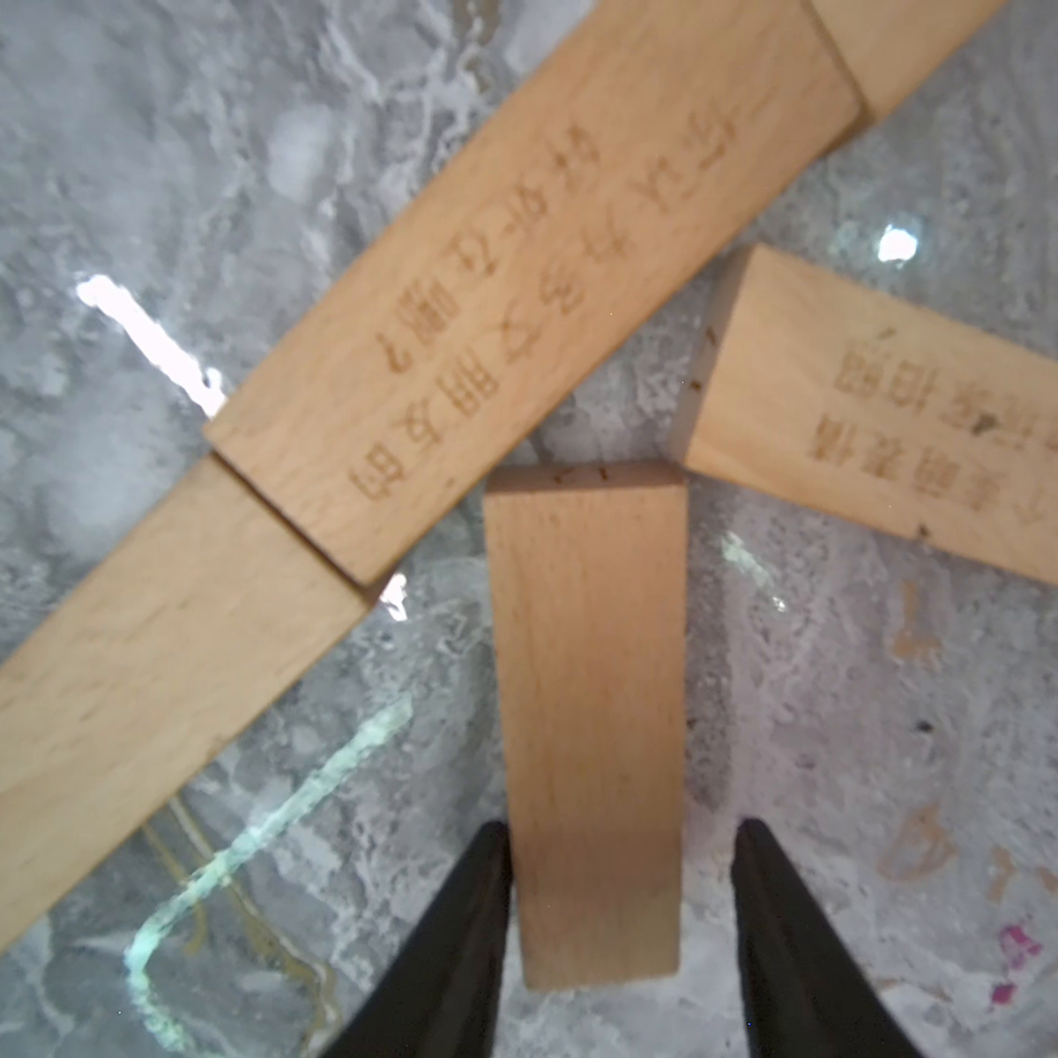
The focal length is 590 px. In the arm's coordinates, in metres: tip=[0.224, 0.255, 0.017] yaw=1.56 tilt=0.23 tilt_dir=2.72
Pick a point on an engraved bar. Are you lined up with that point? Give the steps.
Engraved bar: at (979, 430)
Spot straight below the gripper: (618, 857)
Error right in the picture: about 0.042 m
Error up in the picture: about 0.064 m
Picture right, in the arm's axes = (cos(yaw), sin(yaw)) = (cos(1.56), sin(1.56)) = (0.011, 1.000)
Picture up, in the arm's axes = (-sin(yaw), cos(yaw)) = (-1.000, 0.011)
Move = error right * picture right + error up * picture up = 0.042 * (0.011, 1.000) + 0.064 * (-1.000, 0.011) = (-0.064, 0.043) m
Target = tip + move = (0.224, 0.255) + (-0.064, 0.043) = (0.160, 0.298) m
Length of the move = sqrt((-0.064)^2 + 0.043^2) = 0.077 m
Lined up (within 0.02 m)? 0.077 >= 0.02, so no
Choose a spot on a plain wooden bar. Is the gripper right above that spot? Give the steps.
Plain wooden bar: at (593, 697)
Spot straight below the gripper: (618, 857)
Error right in the picture: about -0.004 m
Error up in the picture: about 0.032 m
Picture right, in the arm's axes = (cos(yaw), sin(yaw)) = (cos(1.56), sin(1.56)) = (0.011, 1.000)
Picture up, in the arm's axes = (-sin(yaw), cos(yaw)) = (-1.000, 0.011)
Move = error right * picture right + error up * picture up = -0.004 * (0.011, 1.000) + 0.032 * (-1.000, 0.011) = (-0.032, -0.004) m
Target = tip + move = (0.224, 0.255) + (-0.032, -0.004) = (0.192, 0.251) m
Length of the move = sqrt((-0.032)^2 + (-0.004)^2) = 0.032 m
Lined up (within 0.02 m)? 0.032 >= 0.02, so no
